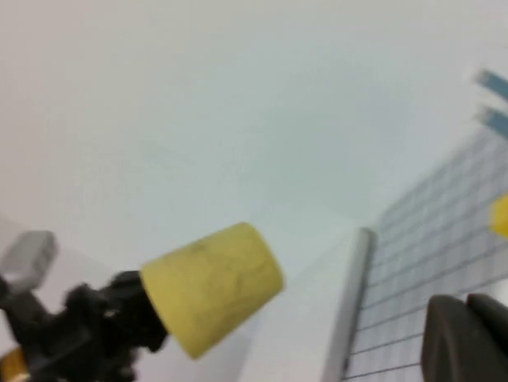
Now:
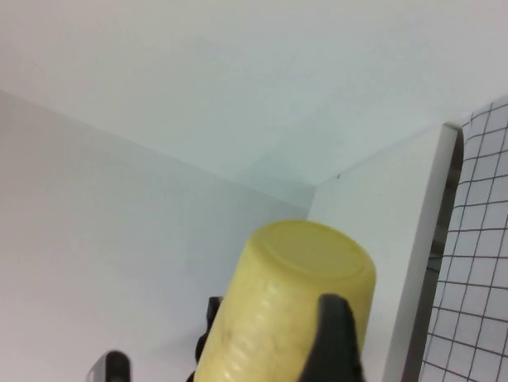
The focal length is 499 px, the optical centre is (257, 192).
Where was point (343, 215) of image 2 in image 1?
[269, 314]
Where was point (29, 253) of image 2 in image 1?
out of view
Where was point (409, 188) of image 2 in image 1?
[320, 271]
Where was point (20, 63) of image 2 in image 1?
out of view
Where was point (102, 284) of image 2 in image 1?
out of view
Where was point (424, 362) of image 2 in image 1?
out of view
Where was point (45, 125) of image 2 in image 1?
out of view
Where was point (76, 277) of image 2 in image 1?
out of view
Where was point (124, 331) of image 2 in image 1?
out of view
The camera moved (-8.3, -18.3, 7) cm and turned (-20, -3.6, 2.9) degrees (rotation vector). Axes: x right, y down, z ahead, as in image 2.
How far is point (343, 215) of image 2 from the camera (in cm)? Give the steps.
In image 1: (269, 314)
Lens distortion: small
Without the rotation = (269, 314) rotated by (20, 3.6, -2.9) degrees = (302, 136)
Shift in y = 136 - 215 = -79 px
Pixels from centre = 136 - 192 = -56 px
Depth = (focal length * move down - pixels from centre * move ahead) / shift = (499 * (-18.3) - (-56) * 7) / (-79) = (-9131.7 - (-392)) / (-79) = -8739.7 / (-79) = 110.6 cm
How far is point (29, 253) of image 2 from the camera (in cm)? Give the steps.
In image 1: out of view, so can't triangulate
Depth by eye ≈ 122.1 cm
